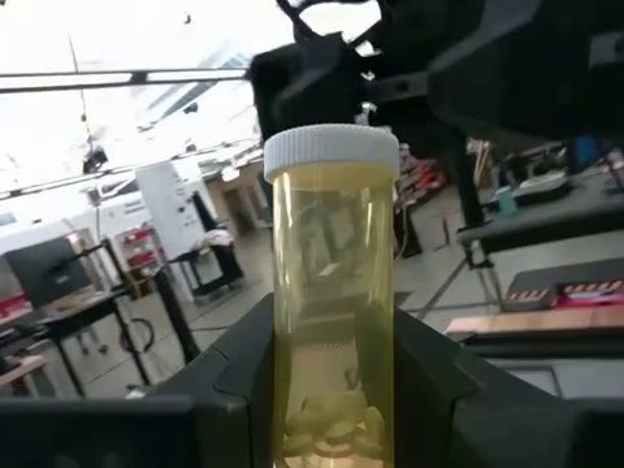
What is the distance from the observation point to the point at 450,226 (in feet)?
15.41

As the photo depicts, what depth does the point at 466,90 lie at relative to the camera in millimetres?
126

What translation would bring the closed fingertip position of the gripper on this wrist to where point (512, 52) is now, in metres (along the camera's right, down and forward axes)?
(0.062, -0.079, 0.031)

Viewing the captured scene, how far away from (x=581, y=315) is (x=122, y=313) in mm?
3090

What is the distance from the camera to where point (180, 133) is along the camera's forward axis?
4.94 metres

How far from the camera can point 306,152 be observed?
8.0 cm

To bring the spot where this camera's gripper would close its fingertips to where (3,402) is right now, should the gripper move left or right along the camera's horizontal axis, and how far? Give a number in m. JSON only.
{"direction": "left", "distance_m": 0.029}

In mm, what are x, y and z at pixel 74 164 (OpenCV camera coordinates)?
(-2599, -762, 4434)

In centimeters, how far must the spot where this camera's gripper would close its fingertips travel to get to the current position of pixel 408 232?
479.1

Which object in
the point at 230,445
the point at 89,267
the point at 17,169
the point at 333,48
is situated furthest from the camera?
the point at 17,169

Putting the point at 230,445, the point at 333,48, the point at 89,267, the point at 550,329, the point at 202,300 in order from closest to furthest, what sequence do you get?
the point at 230,445 < the point at 333,48 < the point at 550,329 < the point at 89,267 < the point at 202,300

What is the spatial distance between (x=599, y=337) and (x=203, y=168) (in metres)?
4.91

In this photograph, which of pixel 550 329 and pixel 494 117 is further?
pixel 550 329

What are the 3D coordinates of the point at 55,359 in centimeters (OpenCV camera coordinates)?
(-180.3, 88.2, 281.6)

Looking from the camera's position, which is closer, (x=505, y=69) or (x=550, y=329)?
(x=505, y=69)

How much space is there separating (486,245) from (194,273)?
15.849 feet

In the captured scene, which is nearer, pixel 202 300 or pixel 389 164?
pixel 389 164

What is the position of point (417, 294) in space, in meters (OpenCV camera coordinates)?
(0.861, 0.496, 3.506)

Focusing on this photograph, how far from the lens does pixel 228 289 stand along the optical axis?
220.17 inches

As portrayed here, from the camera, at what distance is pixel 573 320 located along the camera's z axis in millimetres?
740

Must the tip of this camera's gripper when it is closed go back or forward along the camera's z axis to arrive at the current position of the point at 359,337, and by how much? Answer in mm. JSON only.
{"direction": "back", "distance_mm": 28}

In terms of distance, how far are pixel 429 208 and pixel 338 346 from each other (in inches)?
198.74

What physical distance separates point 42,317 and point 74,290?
11.67 inches

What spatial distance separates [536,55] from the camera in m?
0.15

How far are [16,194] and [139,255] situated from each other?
1.38 m

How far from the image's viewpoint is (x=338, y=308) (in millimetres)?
82

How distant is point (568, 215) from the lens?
89.4cm
